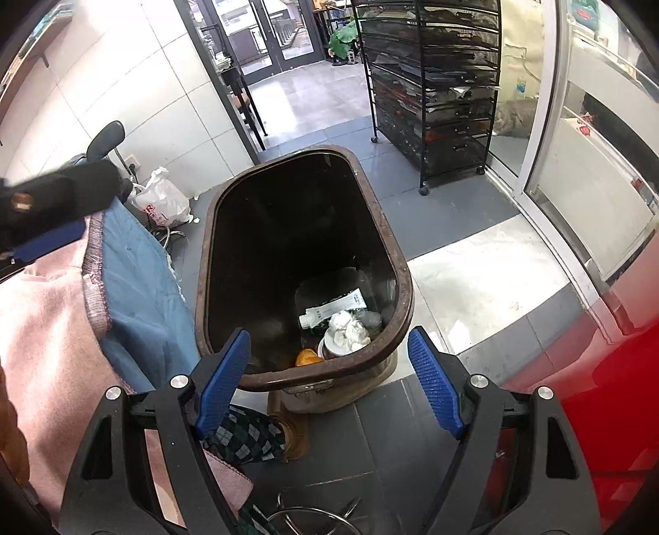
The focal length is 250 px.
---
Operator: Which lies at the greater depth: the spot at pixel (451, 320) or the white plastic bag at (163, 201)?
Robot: The white plastic bag at (163, 201).
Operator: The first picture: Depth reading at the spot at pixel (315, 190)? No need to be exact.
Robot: 39cm.
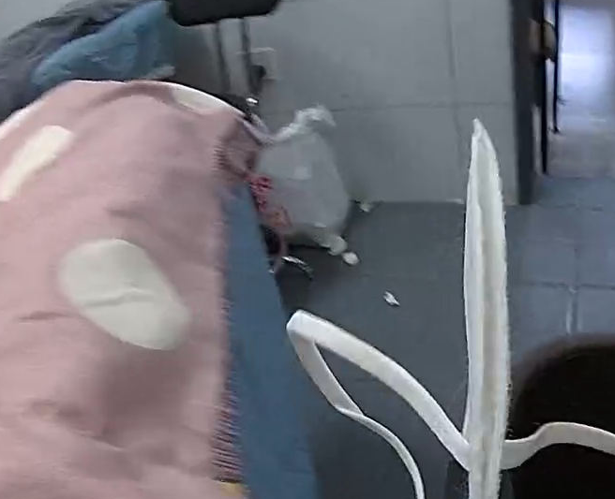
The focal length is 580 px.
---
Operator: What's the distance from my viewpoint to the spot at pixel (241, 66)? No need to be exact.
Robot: 132cm.
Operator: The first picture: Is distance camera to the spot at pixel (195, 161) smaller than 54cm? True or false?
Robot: False.
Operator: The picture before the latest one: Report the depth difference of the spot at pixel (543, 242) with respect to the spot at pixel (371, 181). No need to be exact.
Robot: -33cm.
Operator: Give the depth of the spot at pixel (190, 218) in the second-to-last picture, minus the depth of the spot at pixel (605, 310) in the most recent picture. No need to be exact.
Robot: 16cm.
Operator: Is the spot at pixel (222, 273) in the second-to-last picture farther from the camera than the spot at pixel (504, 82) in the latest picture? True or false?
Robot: False.
